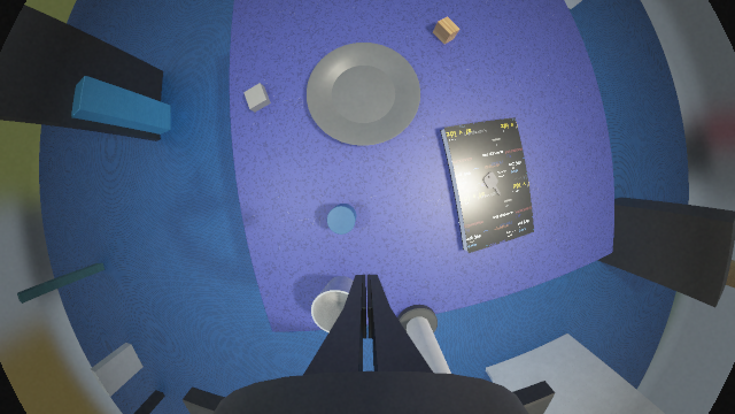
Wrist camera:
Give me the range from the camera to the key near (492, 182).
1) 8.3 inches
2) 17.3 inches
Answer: 2)
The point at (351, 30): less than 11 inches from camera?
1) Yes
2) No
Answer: 2)
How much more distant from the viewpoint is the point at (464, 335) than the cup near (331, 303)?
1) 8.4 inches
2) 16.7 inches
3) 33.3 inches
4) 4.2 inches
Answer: 3)
